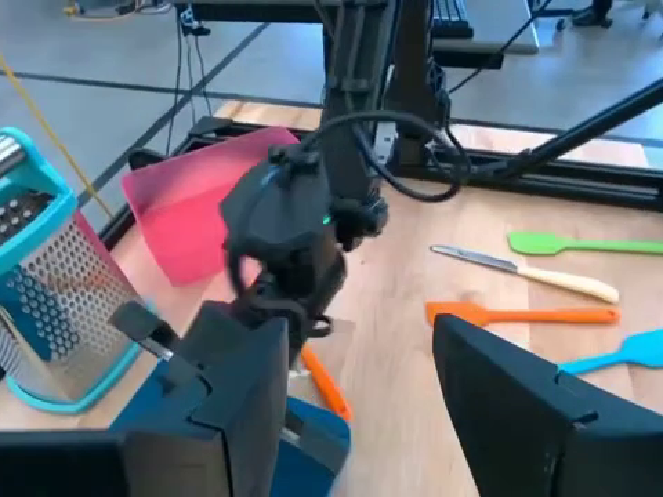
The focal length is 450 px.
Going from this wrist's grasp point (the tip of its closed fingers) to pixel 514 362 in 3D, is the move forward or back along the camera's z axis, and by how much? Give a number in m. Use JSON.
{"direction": "back", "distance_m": 0.031}

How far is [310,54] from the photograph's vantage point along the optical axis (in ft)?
10.017

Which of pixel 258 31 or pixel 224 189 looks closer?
pixel 224 189

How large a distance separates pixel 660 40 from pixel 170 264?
12.170 ft

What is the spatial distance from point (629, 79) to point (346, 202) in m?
3.032

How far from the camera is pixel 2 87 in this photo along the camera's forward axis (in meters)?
2.899

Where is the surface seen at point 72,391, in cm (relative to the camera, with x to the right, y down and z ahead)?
(-25.5, 14.1, 42.6)

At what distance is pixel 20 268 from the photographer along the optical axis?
0.347m

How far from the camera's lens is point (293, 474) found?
381 millimetres

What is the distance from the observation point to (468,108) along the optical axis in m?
2.453

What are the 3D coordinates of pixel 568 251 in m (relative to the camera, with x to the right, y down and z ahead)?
(0.308, 0.004, 0.590)

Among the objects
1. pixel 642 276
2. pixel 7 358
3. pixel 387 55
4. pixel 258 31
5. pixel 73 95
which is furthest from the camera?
pixel 258 31

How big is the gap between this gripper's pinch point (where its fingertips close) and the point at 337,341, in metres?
0.396

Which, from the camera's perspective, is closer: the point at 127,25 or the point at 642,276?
the point at 642,276

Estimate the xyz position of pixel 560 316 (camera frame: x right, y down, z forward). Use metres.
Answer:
(0.257, 0.077, 0.509)

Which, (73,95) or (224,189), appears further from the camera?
(73,95)

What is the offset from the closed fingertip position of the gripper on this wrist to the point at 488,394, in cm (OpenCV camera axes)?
(2.2, 0.6, -3.0)

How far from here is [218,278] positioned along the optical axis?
1.862 feet

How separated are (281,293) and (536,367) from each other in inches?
9.19

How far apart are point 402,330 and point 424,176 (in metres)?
0.294

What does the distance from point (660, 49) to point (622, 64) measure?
1.229 ft

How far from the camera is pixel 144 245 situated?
24.06 inches

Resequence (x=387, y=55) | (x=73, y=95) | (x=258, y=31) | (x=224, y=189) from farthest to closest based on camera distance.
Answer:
1. (x=258, y=31)
2. (x=73, y=95)
3. (x=224, y=189)
4. (x=387, y=55)

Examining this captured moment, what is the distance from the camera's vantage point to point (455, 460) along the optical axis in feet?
1.324

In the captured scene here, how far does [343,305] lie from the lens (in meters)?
0.533

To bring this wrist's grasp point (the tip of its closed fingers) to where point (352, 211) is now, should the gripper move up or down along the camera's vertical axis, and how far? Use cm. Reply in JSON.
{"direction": "up", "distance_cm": 4.8}

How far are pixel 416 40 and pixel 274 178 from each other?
315mm
